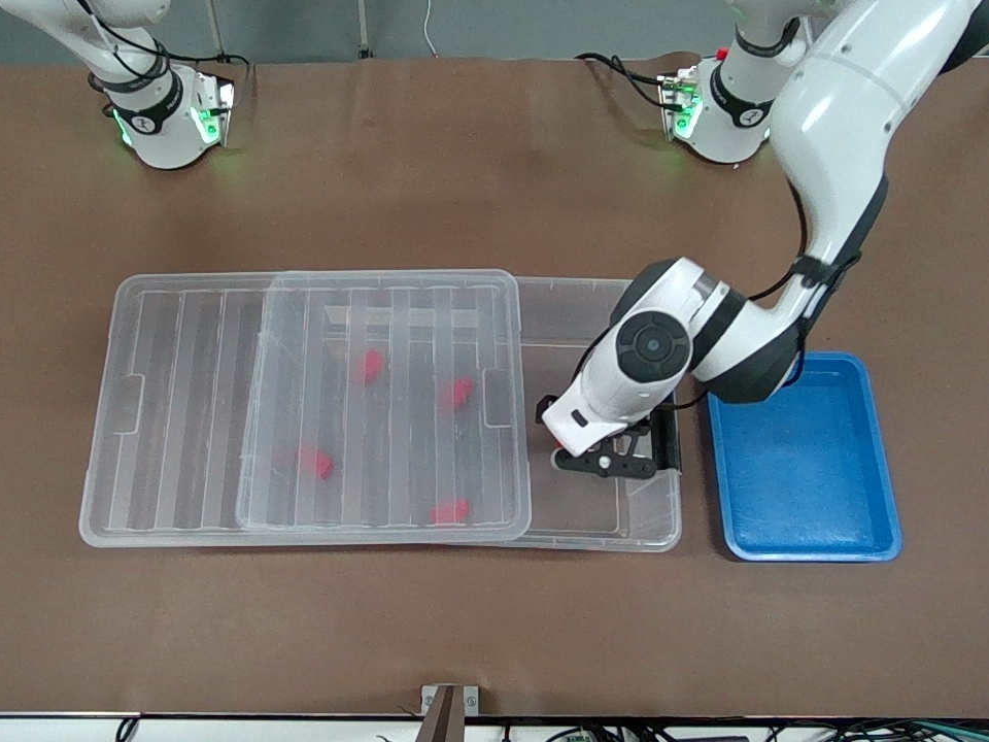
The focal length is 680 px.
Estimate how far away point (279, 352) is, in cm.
95.9
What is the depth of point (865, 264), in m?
1.209
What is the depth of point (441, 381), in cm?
94.0
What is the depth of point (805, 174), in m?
0.646
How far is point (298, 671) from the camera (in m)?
0.990
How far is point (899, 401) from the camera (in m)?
1.114
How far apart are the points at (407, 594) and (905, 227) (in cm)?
109.4
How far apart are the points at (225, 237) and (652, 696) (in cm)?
103.5
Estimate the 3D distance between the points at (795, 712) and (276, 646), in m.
0.746
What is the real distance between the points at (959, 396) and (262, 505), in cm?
111.7
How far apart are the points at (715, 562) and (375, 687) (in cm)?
53.9
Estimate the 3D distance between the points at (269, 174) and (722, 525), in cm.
100.8
